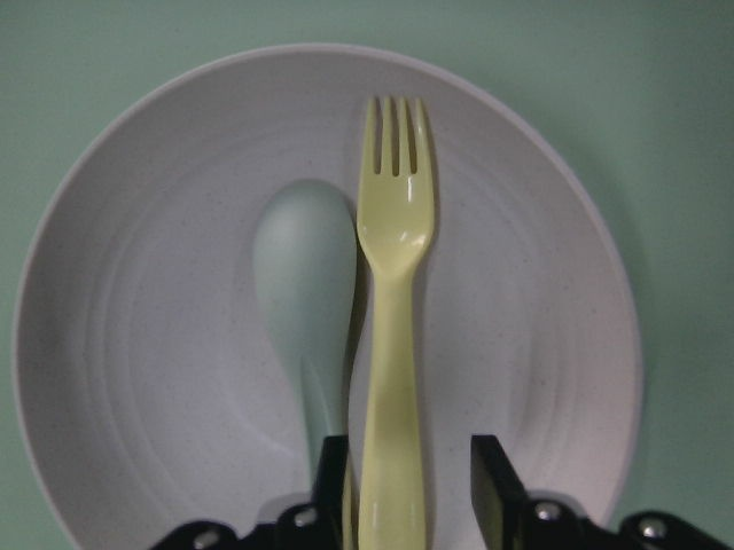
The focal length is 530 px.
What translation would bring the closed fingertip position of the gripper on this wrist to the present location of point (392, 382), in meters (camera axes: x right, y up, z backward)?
(-0.004, 0.023, -0.016)

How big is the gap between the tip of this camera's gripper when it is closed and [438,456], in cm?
2.5

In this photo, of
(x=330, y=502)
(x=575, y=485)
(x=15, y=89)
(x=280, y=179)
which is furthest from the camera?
(x=15, y=89)

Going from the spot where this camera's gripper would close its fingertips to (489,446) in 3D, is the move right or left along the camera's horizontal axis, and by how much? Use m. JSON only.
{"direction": "right", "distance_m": 0.020}

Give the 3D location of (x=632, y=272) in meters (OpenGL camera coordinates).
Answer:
(0.086, 0.002, -0.173)

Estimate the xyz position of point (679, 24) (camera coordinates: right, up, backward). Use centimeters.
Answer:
(10.0, 8.1, -17.0)

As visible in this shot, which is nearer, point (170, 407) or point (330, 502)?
point (330, 502)

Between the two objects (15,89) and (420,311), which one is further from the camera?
(15,89)

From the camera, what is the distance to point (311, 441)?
7.19 inches

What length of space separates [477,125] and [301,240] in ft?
0.214

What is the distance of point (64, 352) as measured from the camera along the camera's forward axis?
0.186m

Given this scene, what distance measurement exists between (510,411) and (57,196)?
16.4 centimetres

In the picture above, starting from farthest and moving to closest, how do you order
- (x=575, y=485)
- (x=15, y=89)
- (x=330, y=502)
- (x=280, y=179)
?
(x=15, y=89) → (x=280, y=179) → (x=575, y=485) → (x=330, y=502)

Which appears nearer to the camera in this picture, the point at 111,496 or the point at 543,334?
the point at 543,334

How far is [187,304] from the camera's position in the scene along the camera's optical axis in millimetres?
192

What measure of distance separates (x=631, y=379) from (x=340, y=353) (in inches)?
3.46

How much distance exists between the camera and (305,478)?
0.433 feet

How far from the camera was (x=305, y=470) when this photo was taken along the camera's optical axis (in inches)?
5.35

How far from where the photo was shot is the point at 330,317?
174mm

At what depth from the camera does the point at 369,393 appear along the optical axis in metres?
0.179

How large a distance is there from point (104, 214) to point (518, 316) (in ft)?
0.470

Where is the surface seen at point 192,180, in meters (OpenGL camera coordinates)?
(-0.061, 0.033, -0.185)

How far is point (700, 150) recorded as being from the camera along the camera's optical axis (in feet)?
0.555

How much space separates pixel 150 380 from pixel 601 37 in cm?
19.6

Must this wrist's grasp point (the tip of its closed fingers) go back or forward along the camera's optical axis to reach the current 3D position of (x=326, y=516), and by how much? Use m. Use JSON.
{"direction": "back", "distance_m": 0.048}

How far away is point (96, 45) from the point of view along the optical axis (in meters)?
0.201

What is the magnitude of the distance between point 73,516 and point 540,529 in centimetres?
15.4
